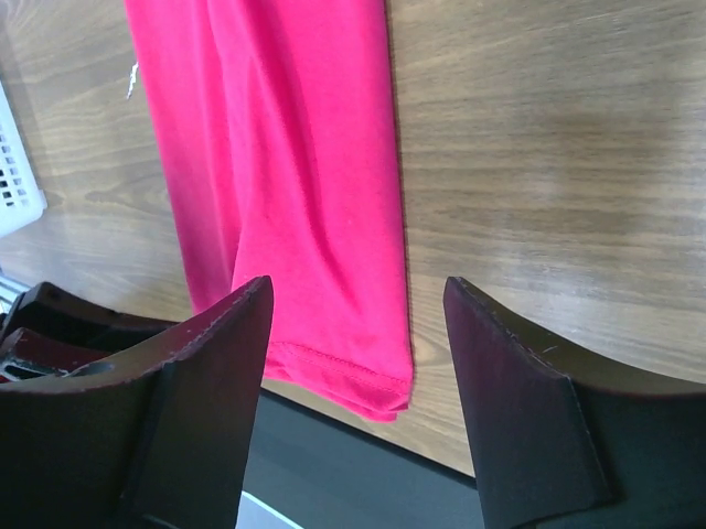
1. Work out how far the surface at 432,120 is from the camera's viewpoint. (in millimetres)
201mm
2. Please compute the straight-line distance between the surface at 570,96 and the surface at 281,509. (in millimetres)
369mm
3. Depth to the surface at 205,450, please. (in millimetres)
95mm
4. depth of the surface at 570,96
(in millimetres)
166mm
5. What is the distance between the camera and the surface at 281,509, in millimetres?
352mm
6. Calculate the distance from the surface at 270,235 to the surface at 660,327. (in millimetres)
205mm
